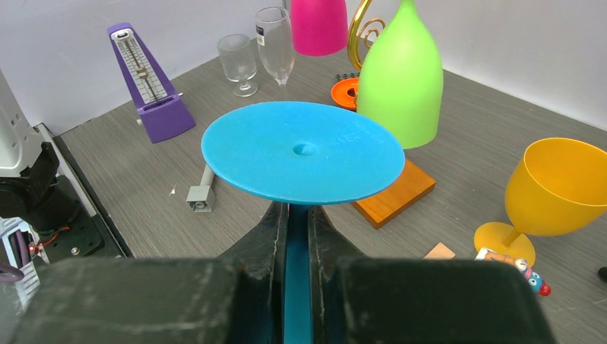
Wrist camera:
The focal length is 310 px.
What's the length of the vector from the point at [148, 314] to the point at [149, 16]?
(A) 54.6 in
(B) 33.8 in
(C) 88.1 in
(B) 33.8 in
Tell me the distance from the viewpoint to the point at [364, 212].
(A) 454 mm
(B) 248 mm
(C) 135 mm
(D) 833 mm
(A) 454 mm
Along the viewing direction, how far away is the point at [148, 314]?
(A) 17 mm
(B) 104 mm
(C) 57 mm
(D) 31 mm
(D) 31 mm
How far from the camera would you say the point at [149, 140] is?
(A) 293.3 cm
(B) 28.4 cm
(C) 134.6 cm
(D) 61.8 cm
(D) 61.8 cm
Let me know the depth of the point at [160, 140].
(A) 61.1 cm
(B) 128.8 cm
(A) 61.1 cm
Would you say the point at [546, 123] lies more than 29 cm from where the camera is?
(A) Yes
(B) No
(A) Yes
